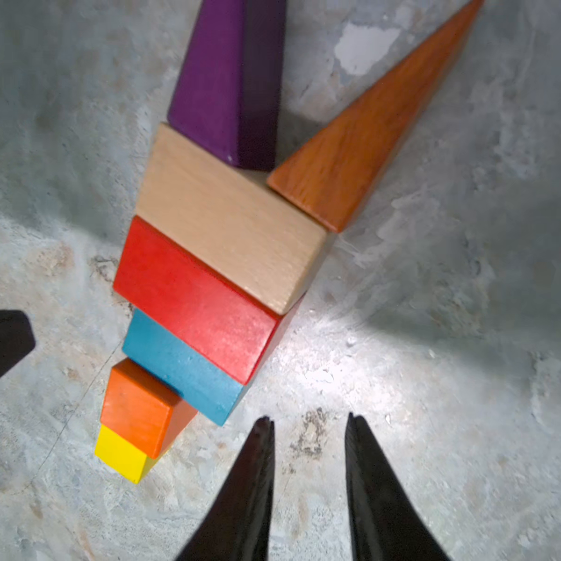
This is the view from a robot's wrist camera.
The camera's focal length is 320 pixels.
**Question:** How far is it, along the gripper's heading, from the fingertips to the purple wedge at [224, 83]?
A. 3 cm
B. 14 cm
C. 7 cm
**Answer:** A

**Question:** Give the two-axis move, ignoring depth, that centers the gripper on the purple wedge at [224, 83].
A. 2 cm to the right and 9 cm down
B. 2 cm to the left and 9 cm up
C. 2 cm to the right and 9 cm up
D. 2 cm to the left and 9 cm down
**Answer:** B

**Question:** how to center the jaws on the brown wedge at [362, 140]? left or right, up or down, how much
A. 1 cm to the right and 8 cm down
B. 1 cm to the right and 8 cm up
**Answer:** B

